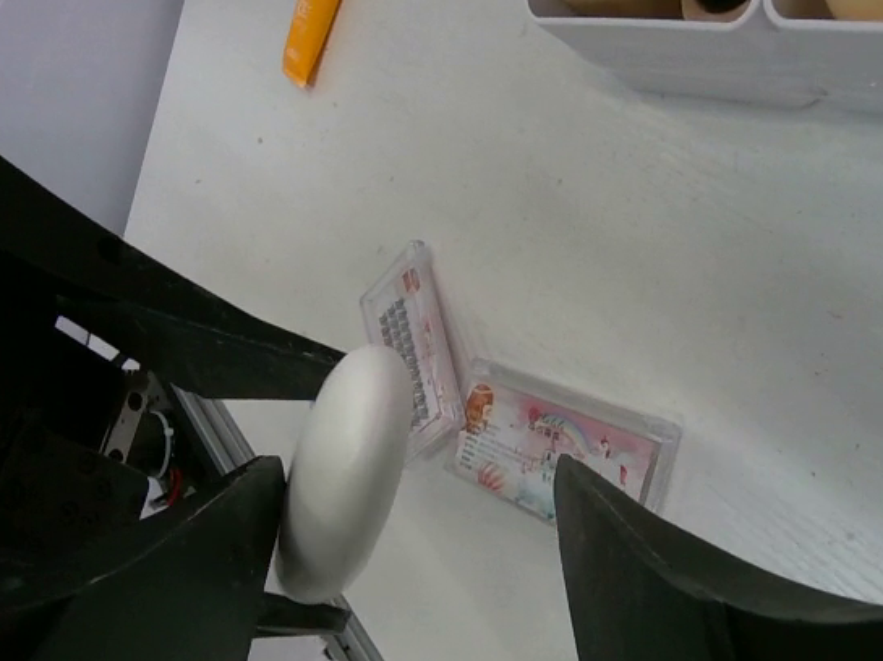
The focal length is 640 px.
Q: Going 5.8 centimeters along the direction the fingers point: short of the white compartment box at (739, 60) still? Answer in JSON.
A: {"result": true}
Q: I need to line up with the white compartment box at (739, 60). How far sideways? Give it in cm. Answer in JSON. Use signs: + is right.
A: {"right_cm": 10.2}
